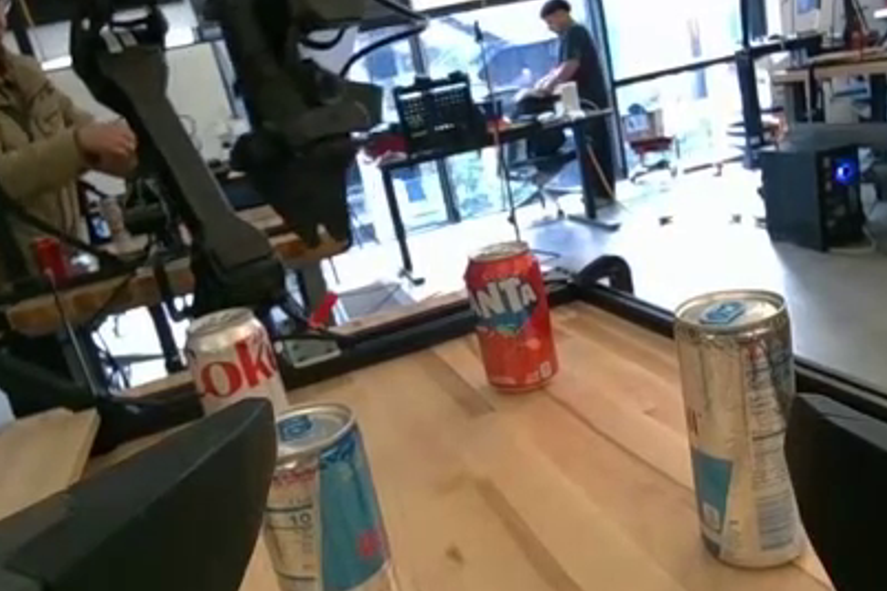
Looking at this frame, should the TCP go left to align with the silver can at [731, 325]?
No.

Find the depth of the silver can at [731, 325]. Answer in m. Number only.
0.326

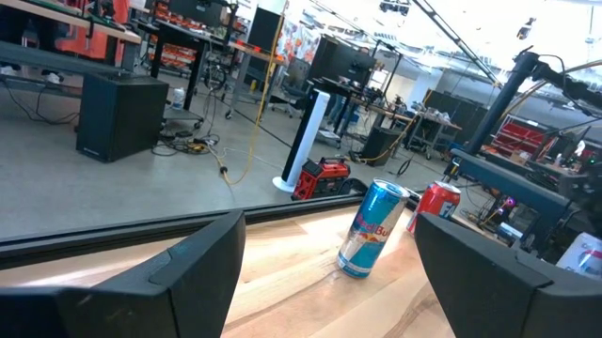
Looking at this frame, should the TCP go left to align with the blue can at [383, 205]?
No.

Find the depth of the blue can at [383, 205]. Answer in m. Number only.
0.383

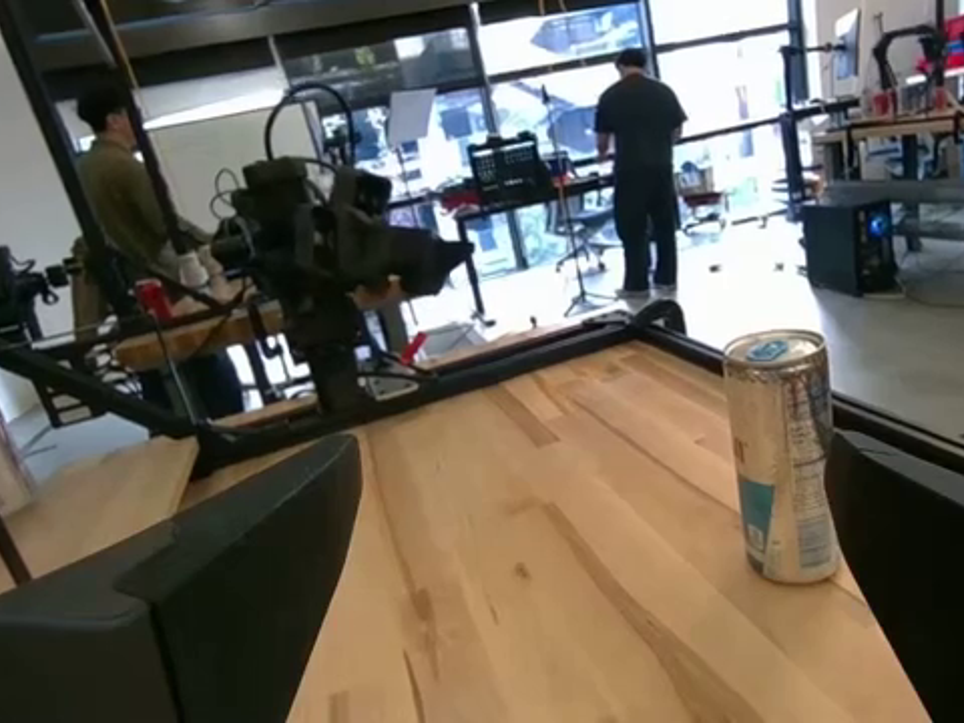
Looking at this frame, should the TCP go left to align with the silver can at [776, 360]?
No.

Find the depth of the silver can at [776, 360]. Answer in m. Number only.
0.324

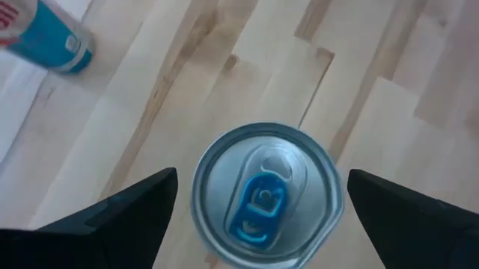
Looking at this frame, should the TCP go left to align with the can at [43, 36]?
Yes.

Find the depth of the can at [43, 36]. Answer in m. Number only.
0.174

